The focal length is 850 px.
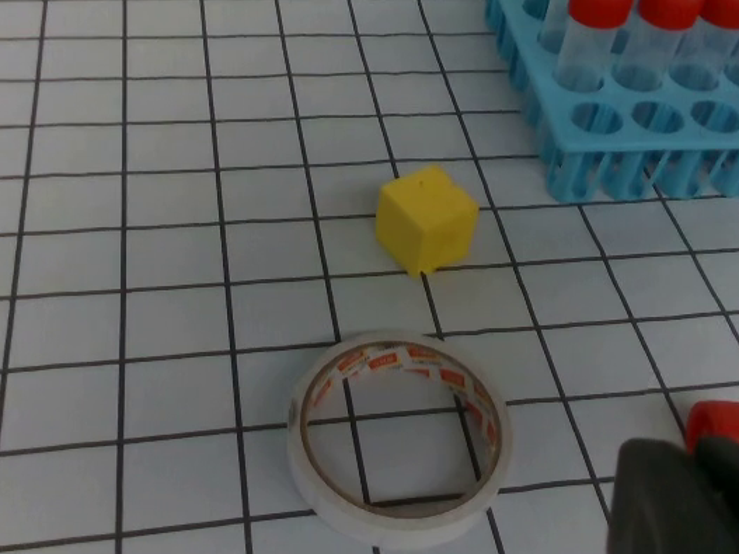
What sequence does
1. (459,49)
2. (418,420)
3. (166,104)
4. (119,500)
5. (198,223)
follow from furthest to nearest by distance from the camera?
(459,49), (166,104), (198,223), (418,420), (119,500)

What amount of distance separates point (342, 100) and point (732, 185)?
0.231 m

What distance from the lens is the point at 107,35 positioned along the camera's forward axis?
0.544 m

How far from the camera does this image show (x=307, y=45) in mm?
558

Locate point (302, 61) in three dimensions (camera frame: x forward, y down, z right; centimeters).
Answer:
(54.7, -13.8, -4.3)

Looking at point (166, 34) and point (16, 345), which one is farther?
point (166, 34)

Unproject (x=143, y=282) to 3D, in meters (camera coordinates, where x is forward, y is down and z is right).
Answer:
(0.414, 0.003, -0.110)

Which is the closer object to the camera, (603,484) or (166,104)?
(603,484)

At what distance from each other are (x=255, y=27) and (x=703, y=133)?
29.1cm

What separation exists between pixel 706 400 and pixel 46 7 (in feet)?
1.510

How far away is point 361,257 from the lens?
1.442 ft

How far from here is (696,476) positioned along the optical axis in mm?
100

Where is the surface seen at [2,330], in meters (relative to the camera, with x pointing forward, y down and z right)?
(0.388, 0.024, -0.167)

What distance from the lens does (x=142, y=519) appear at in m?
0.335

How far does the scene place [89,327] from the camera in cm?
39.3

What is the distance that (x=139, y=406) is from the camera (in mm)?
368

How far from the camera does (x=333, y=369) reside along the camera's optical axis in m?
0.372

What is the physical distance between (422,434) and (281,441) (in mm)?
62

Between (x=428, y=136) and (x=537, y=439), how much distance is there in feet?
0.682

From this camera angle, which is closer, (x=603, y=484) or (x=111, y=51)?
(x=603, y=484)

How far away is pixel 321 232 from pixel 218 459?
14.2 cm

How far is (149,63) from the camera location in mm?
529

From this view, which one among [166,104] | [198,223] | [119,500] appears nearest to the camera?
[119,500]
